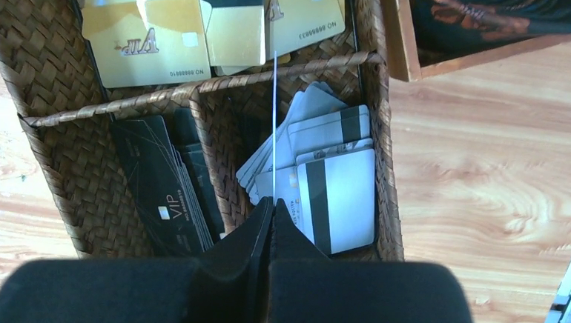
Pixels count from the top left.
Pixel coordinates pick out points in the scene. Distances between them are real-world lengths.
distance from pixel (220, 175) to pixel (148, 132): 3.2 inches
farther object (pixel (30, 201) | pixel (345, 181)): pixel (30, 201)
pixel (193, 87) distance to camera: 6.2 inches
